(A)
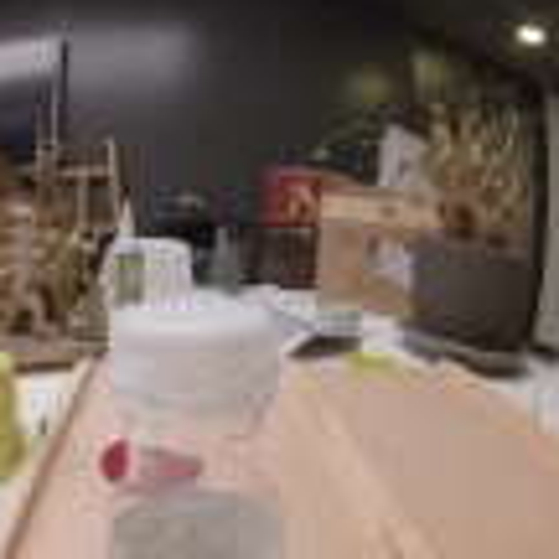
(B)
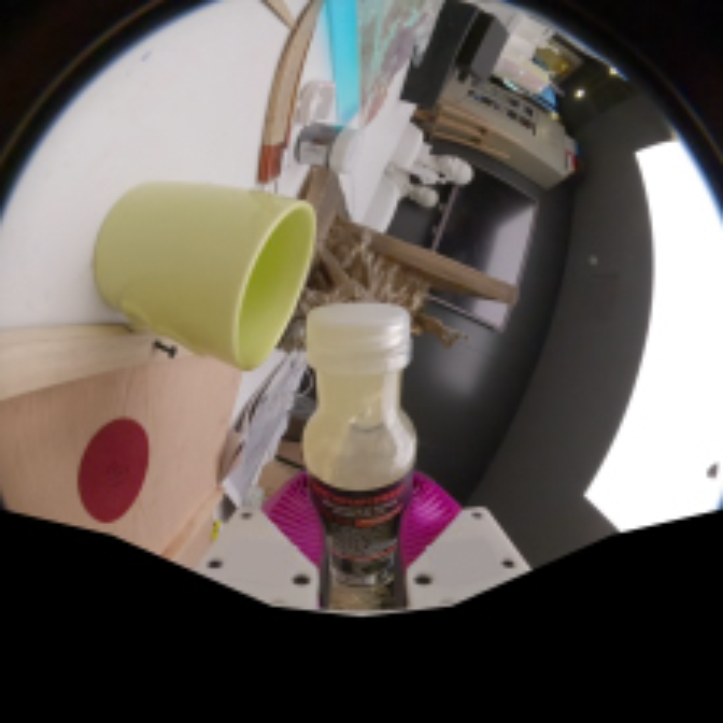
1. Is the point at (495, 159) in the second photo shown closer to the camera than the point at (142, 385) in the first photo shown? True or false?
false
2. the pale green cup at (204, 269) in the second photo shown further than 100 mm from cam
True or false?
false
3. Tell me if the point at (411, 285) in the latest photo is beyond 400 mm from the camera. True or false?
true
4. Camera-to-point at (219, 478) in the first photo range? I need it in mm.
92 mm
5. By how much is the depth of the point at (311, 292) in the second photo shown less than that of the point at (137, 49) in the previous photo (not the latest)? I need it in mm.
1993 mm
